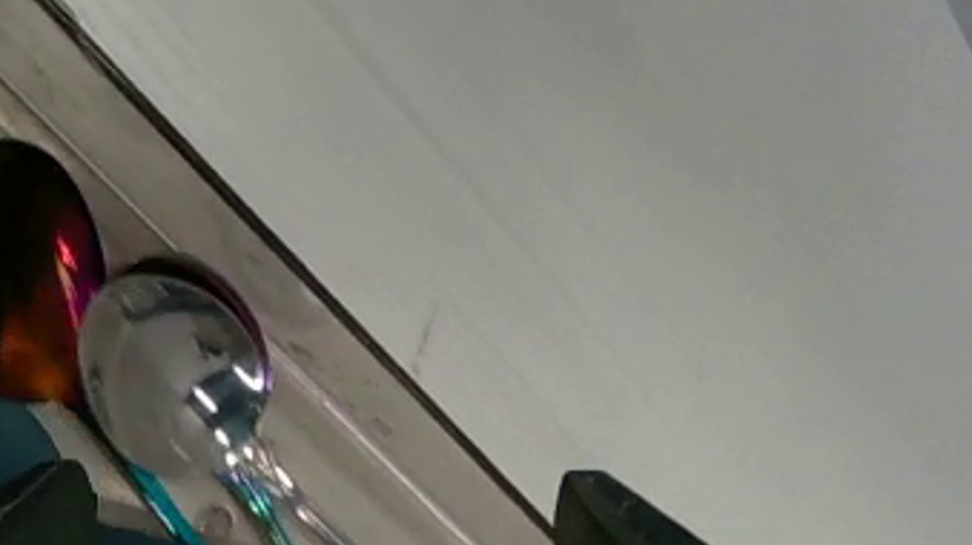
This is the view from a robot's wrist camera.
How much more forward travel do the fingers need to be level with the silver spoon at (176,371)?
Still 5 cm.
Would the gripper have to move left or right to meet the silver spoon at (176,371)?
For the silver spoon at (176,371), it's left.
